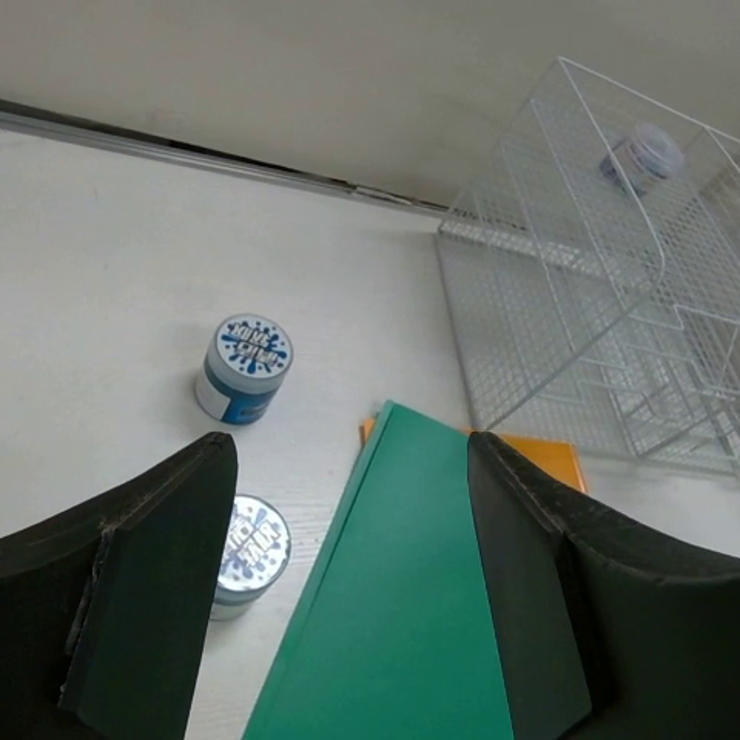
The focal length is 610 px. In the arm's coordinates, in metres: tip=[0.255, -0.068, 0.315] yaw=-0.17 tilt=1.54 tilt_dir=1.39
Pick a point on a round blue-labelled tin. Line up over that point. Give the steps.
Round blue-labelled tin: pixel (250, 353)
Going straight down, the gripper lands at: (163, 678)
Gap right in the picture ≈ 0.013 m
Gap up in the picture ≈ 0.216 m
Picture right, in the arm's axes = (cos(yaw), sin(yaw)) = (cos(-0.17), sin(-0.17)) = (0.986, -0.169)
Picture up, in the arm's axes = (-sin(yaw), cos(yaw)) = (0.169, 0.986)
Move = gap right × picture right + gap up × picture up = 0.013 × (0.986, -0.169) + 0.216 × (0.169, 0.986) = (0.049, 0.211) m
Target = tip + move = (0.255, -0.068) + (0.049, 0.211) = (0.304, 0.143) m
Distance to move = √(0.049² + 0.211²) = 0.217 m
Already lined up (within 0.02 m)? 0.217 ≥ 0.02, so no
